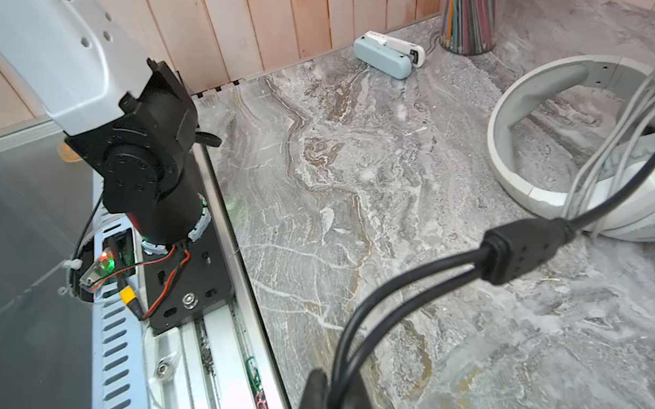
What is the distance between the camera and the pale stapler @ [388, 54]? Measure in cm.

about 49.5 centimetres

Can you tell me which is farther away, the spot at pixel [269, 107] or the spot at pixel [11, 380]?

the spot at pixel [269, 107]

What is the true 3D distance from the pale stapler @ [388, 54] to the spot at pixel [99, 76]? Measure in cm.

about 37.5 centimetres

